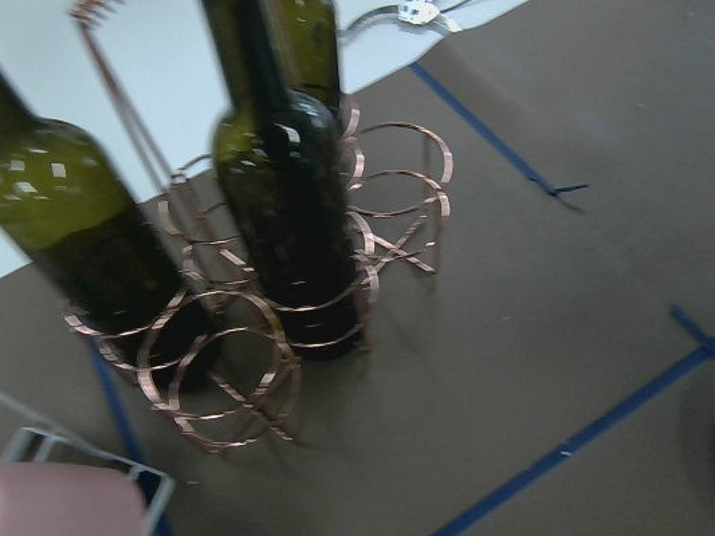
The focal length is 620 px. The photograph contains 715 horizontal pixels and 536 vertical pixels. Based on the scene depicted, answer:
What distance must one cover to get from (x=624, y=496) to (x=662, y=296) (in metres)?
0.16

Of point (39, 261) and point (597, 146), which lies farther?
point (597, 146)

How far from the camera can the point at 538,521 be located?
43.2 centimetres

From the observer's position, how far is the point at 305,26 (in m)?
0.43

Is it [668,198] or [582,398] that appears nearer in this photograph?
[582,398]

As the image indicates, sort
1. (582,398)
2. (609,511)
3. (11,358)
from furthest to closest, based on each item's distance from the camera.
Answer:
(11,358)
(582,398)
(609,511)

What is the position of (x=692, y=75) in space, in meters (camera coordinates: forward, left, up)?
(0.616, -0.327, 0.188)

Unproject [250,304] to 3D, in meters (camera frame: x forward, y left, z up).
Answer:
(0.537, 0.093, -0.032)

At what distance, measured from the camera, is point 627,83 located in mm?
620

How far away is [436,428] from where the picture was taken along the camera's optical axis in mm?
471

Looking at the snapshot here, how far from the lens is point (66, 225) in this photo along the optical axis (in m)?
0.33

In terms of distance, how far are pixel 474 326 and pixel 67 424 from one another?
340 millimetres

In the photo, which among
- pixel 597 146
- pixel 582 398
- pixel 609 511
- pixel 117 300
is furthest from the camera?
pixel 597 146

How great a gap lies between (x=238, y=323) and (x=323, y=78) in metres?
0.21

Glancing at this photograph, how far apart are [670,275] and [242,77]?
0.39 metres

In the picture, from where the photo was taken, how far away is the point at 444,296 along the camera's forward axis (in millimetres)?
524

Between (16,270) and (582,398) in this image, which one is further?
(16,270)

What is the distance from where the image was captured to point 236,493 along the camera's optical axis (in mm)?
461

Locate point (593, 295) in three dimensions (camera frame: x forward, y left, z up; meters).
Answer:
(0.511, -0.190, -0.022)

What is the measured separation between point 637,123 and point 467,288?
239mm

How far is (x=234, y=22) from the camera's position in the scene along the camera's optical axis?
0.27 metres

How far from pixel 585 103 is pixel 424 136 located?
15.9cm

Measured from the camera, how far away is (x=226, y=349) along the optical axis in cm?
52.0
